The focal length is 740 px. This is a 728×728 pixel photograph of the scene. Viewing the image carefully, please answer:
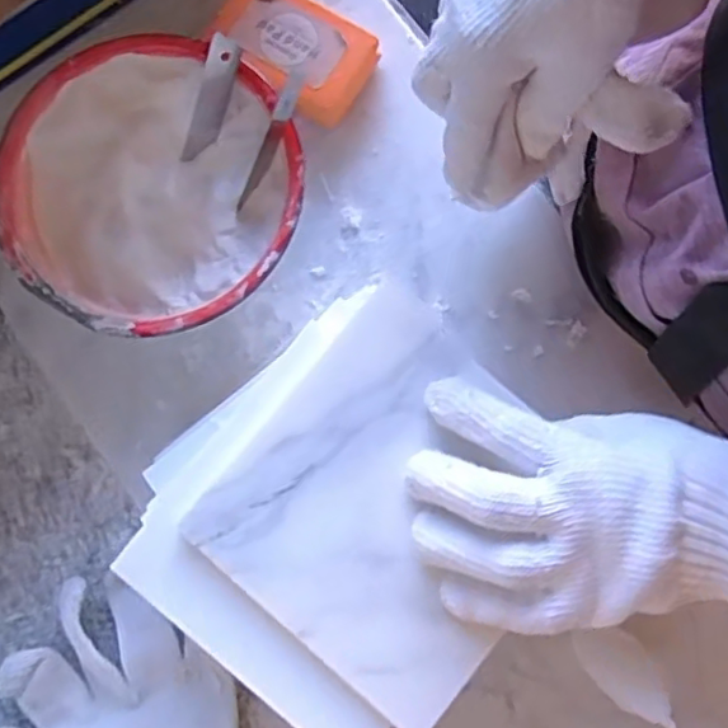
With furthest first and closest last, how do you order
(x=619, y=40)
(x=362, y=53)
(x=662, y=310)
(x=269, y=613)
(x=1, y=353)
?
(x=1, y=353) → (x=362, y=53) → (x=269, y=613) → (x=662, y=310) → (x=619, y=40)

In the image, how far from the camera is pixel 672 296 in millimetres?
334

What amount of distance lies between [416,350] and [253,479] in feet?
0.329

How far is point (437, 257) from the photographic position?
45.1cm

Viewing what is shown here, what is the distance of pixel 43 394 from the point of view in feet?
1.554

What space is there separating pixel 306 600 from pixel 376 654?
0.041 m

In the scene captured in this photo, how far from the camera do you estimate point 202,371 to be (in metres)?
0.457

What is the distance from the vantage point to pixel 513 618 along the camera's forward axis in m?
0.346

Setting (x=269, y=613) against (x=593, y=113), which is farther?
(x=269, y=613)

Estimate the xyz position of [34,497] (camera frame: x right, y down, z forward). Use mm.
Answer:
(-192, 75, 474)

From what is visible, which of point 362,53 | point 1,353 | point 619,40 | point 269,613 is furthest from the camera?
point 1,353

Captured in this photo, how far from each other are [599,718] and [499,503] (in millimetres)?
196

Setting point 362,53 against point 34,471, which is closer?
point 362,53

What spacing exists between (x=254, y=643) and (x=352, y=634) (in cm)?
4.7

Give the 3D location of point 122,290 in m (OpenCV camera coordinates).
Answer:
(-0.133, -0.044, 0.426)

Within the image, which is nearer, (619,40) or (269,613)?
(619,40)

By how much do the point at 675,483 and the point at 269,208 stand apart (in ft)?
0.851

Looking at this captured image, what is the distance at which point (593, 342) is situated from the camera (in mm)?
444

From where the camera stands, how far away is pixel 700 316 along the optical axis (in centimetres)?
32.5

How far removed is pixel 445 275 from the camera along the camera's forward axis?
0.451 metres

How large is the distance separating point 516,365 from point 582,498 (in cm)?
13.6

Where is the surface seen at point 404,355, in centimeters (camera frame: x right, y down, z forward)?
(2.1, -0.6, 37.4)

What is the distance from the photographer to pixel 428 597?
14.68 inches
